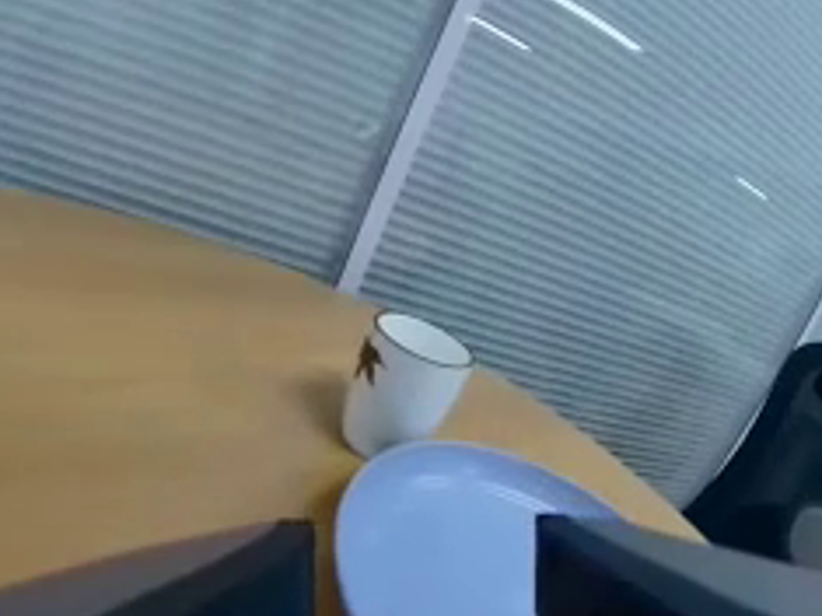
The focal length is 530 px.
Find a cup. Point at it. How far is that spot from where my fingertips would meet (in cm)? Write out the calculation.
Where the fingertips would meet: at (454, 515), depth: about 11.0 cm
Cup: at (411, 369), depth: about 33.9 cm
Forward = object depth - fingertip depth = 33.9 - 11.0 = 22.9 cm
Right of the fingertips: about -1.3 cm
Down from the fingertips: about 0.9 cm
Distance = sqrt(forward^2 + right^2 + down^2) = sqrt(22.9^2 + (-1.3)^2 + 0.9^2) = 23.0 cm
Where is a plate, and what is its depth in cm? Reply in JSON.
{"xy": [435, 526], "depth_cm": 30.5}
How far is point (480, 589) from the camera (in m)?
0.272
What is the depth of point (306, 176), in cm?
68.1
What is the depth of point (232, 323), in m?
0.461
